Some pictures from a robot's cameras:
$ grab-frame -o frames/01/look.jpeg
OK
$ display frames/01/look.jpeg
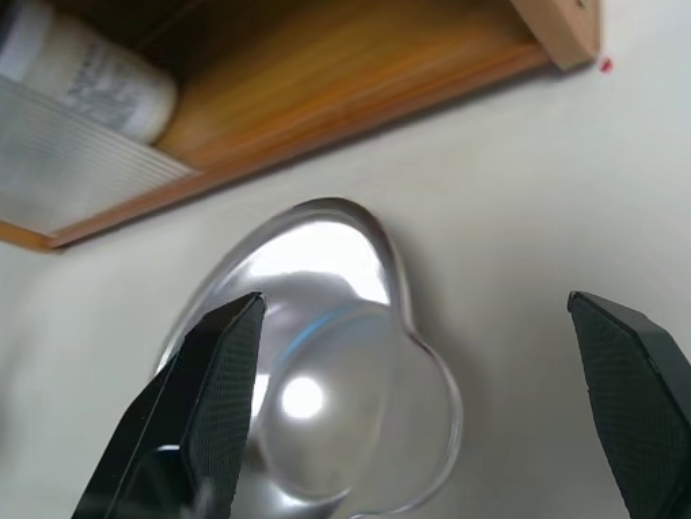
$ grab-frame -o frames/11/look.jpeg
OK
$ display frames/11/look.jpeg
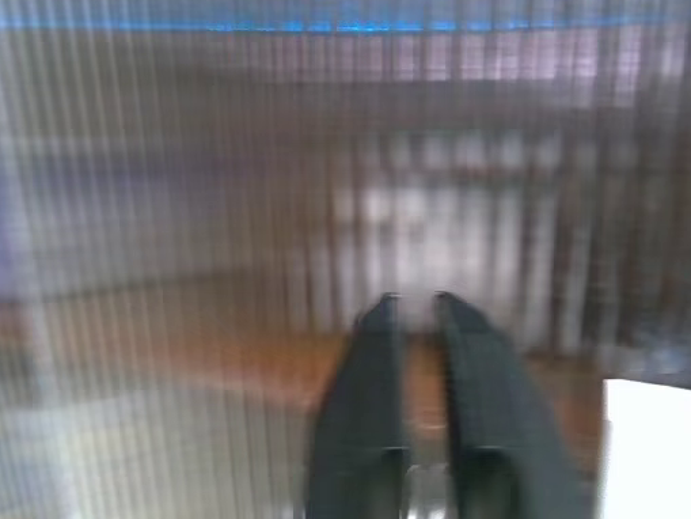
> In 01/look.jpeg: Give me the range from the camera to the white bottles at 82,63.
29.6 cm.
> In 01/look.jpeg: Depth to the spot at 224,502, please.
8.1 cm.
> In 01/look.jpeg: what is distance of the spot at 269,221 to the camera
21.7 cm.
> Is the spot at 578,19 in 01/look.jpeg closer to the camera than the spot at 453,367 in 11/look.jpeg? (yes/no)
No.
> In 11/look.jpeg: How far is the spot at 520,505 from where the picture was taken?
6.5 cm.
